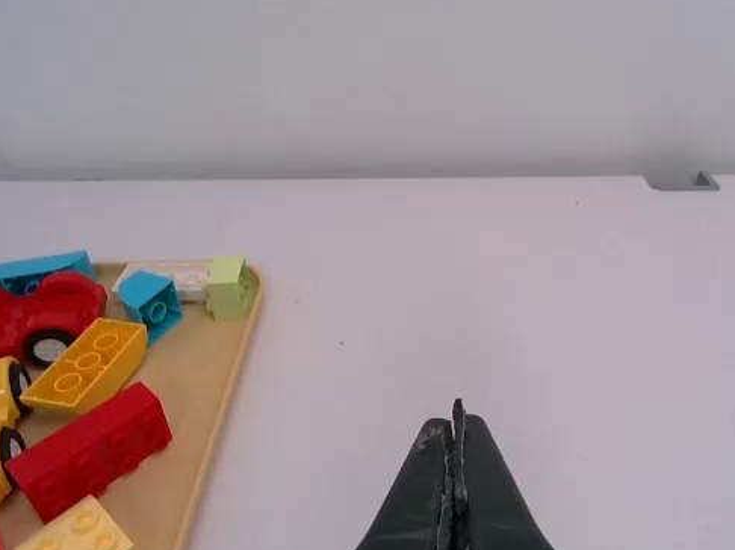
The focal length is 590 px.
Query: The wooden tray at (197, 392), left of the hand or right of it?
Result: left
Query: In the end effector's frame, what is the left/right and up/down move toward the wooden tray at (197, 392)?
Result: left 14.3 centimetres / down 15.7 centimetres
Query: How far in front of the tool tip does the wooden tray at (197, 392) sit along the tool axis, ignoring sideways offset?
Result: about 19.4 centimetres
